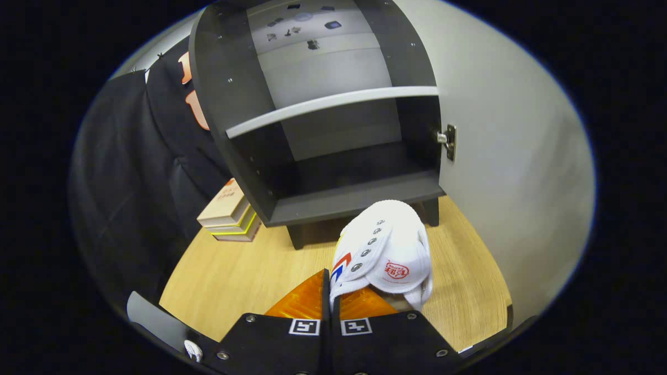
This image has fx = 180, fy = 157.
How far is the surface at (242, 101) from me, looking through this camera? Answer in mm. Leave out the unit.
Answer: 290
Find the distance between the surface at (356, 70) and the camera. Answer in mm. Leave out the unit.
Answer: 389
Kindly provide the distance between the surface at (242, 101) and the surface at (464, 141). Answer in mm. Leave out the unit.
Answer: 388
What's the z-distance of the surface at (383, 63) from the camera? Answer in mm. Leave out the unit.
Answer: 371
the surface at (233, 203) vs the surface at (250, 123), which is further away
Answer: surface at (233, 203)
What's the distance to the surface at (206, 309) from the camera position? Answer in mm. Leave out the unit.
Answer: 258
